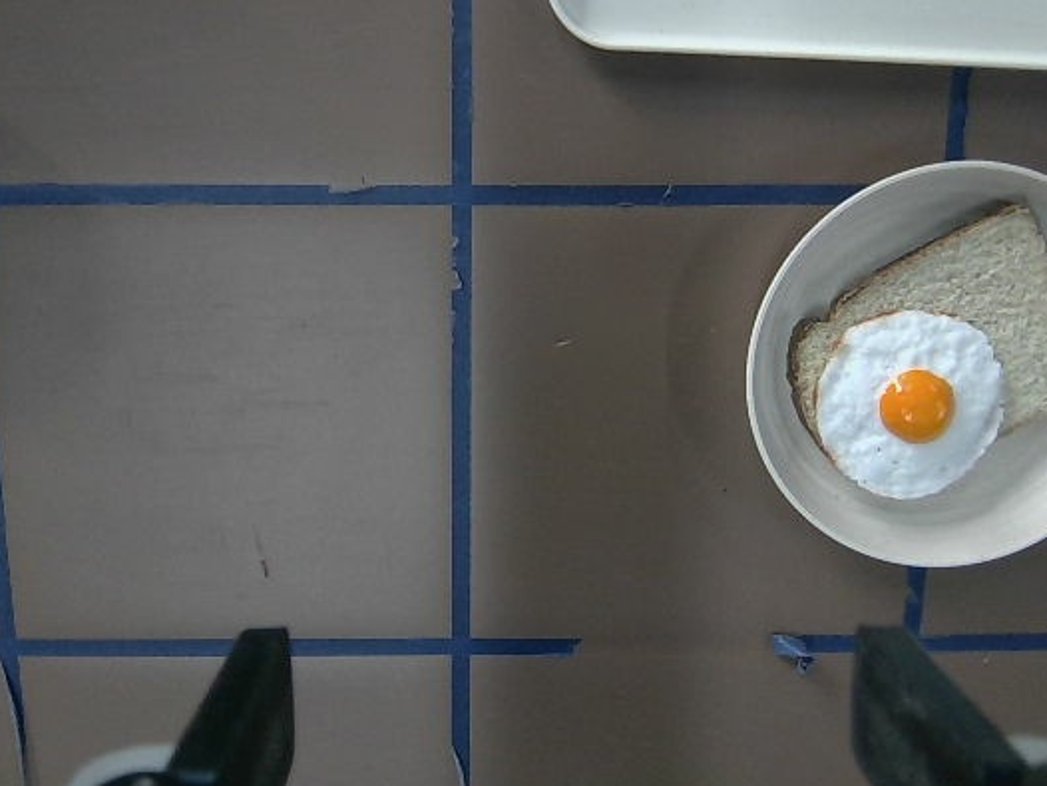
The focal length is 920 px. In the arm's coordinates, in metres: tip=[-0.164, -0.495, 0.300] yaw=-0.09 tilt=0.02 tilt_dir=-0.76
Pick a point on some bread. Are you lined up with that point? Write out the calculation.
Bread: at (990, 275)
Going straight down, the gripper lands at: (511, 357)
Error right in the picture ~ 0.229 m
Error up in the picture ~ 0.038 m
Picture right, in the arm's axes = (cos(yaw), sin(yaw)) = (cos(-0.09), sin(-0.09)) = (0.996, -0.090)
Picture up, in the arm's axes = (-sin(yaw), cos(yaw)) = (0.090, 0.996)
Move = error right * picture right + error up * picture up = 0.229 * (0.996, -0.090) + 0.038 * (0.090, 0.996) = (0.232, 0.017) m
Goal = tip + move = (-0.164, -0.495) + (0.232, 0.017) = (0.068, -0.478) m
Distance to move = sqrt(0.232**2 + 0.017**2) = 0.233 m
Lined up (within 0.02 m)? 0.233 >= 0.02, so no
